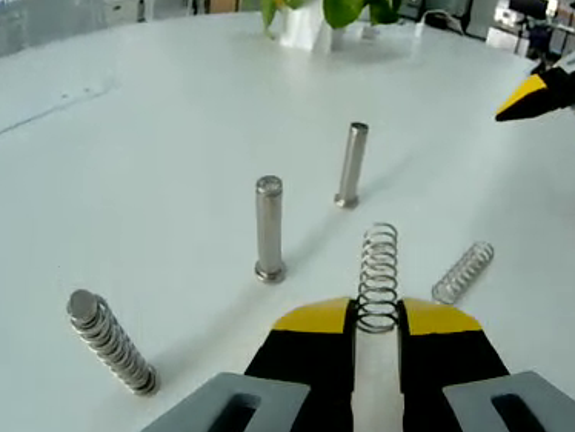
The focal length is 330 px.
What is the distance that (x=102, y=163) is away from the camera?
0.25 metres

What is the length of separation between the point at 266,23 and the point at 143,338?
0.62m

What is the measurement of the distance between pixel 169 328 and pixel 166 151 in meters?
0.17

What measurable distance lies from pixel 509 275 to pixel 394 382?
0.11 meters

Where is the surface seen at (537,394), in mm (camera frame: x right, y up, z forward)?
(48, -42, 47)

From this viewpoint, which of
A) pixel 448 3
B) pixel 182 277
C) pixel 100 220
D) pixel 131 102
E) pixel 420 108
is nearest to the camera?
pixel 182 277

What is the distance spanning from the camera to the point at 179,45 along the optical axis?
0.59 meters

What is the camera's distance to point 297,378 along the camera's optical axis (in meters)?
0.07

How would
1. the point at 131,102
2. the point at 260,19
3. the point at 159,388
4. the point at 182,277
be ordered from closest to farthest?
1. the point at 159,388
2. the point at 182,277
3. the point at 131,102
4. the point at 260,19

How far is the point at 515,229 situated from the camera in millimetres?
203

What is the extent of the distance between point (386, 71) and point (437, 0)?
563.6 centimetres

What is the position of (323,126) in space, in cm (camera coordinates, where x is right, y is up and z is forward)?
(3.6, 9.0, 32.1)

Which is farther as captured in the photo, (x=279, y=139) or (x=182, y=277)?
(x=279, y=139)

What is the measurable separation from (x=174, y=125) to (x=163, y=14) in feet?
9.36

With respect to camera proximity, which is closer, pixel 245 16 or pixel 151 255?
pixel 151 255

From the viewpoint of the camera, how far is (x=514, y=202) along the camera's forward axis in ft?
0.76

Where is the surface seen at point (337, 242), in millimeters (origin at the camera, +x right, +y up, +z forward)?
(30, -16, 197)

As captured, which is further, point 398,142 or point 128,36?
point 128,36

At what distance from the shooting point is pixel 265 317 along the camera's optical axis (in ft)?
0.51

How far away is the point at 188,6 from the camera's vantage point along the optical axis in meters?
2.52

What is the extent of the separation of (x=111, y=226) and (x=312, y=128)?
0.695 feet

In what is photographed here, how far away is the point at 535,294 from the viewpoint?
0.512 feet

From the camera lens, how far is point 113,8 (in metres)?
1.94
